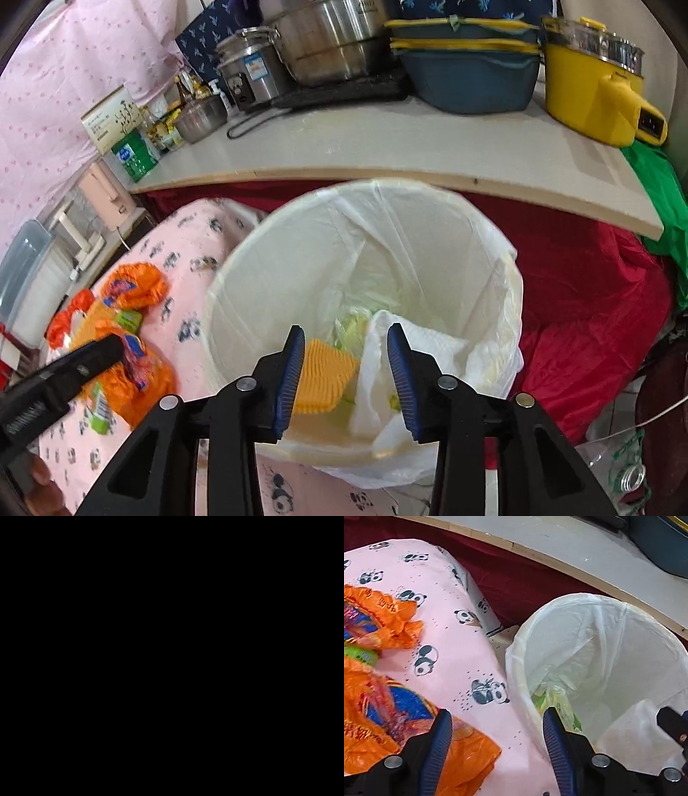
How far back from the lens is the grey counter at (535, 523)? In cm, please.
39.5 centimetres from the camera.

the depth at the surface at (358, 790)? In cm, please.
It's roughly 6.2 centimetres from the lens.

The surface at (441, 685) vs the surface at (376, 693): is the first one nearer the camera?
No

Is it the surface at (579, 658) or the surface at (357, 537) that's farther from the camera?
I'd go with the surface at (357, 537).

